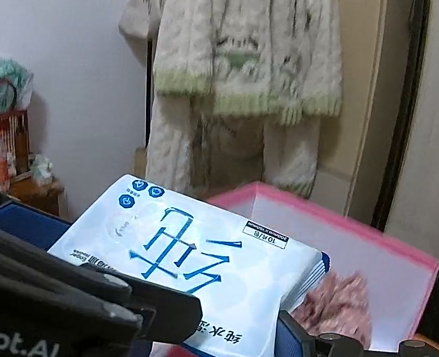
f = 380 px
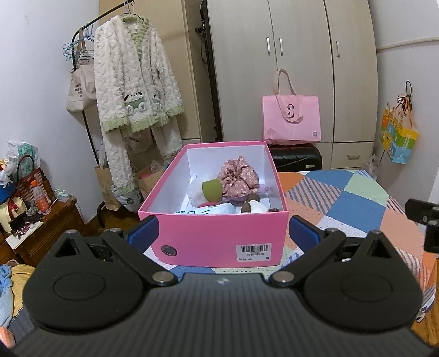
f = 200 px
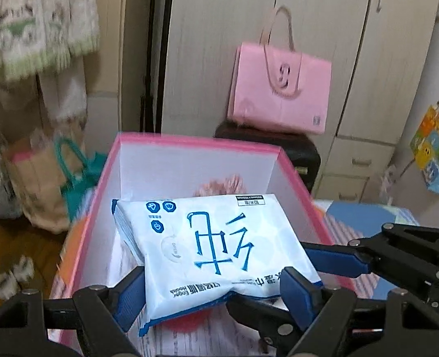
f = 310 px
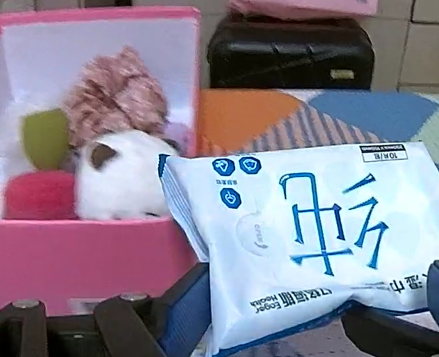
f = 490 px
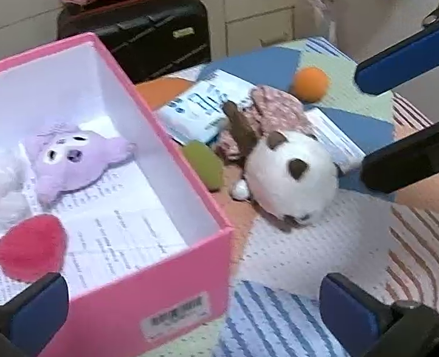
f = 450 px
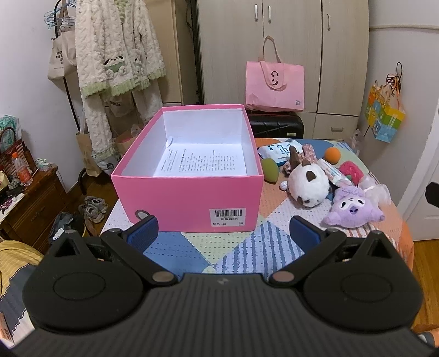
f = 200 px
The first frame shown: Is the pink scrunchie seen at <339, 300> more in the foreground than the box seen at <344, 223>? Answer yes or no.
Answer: Yes.
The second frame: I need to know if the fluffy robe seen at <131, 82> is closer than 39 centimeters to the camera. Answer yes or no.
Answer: No.
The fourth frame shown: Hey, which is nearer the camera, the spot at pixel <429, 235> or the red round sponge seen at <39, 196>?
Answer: The spot at pixel <429, 235>.
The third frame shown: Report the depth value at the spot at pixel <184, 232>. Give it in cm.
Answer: 15.2 centimeters.
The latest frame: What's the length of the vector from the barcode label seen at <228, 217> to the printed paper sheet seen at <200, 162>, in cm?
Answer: 20.9 centimeters.
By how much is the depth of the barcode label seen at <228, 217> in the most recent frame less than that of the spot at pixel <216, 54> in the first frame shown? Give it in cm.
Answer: 59.8 centimeters.
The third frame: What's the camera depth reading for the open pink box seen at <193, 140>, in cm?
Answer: 36.2 centimeters.
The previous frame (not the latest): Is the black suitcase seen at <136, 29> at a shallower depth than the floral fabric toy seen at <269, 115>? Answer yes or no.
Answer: No.
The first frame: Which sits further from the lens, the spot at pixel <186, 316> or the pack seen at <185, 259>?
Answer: The pack seen at <185, 259>.
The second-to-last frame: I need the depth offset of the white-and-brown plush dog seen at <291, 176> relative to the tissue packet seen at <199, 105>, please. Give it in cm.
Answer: -13.0 centimeters.
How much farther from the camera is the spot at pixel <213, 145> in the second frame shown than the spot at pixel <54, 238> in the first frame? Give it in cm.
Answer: 34.3 centimeters.
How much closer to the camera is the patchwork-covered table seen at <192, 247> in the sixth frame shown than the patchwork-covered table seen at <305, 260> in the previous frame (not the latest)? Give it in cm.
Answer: 8.7 centimeters.
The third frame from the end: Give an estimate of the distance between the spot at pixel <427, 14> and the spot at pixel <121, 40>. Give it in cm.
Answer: 96.2 centimeters.
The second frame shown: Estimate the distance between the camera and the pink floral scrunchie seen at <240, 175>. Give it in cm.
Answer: 42.4 centimeters.
